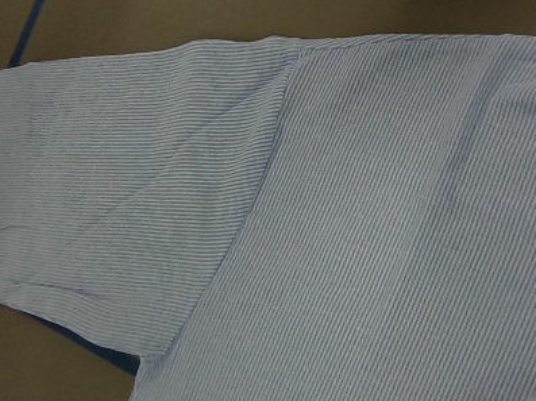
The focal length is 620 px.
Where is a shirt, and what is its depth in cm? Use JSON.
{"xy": [353, 245], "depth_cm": 35.6}
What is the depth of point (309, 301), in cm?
36.0
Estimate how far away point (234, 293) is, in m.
0.377
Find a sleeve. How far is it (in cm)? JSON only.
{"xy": [85, 188], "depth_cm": 43.5}
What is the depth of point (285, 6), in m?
0.409
